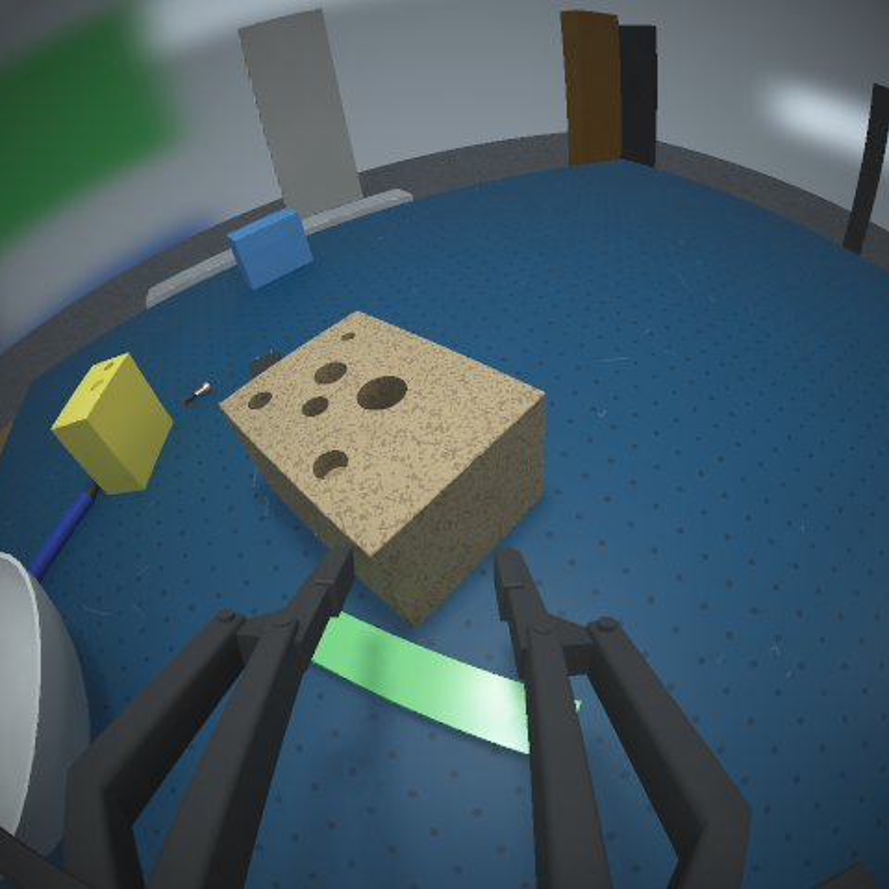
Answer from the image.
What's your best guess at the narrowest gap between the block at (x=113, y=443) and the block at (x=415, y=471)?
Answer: 11.5 centimeters
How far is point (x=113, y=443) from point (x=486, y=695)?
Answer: 27.7 centimeters
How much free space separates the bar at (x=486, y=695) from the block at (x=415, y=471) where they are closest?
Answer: 0.9 centimeters
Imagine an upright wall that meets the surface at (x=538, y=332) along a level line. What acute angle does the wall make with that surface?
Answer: 90 deg
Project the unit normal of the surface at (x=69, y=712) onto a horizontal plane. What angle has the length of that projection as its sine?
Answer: 69 deg
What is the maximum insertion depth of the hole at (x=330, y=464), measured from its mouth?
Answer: 1.0 centimeters
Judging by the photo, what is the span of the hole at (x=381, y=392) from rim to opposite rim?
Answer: 2.3 centimeters
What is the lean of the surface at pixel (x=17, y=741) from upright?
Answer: 89 deg
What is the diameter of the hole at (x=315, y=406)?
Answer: 1.3 centimeters
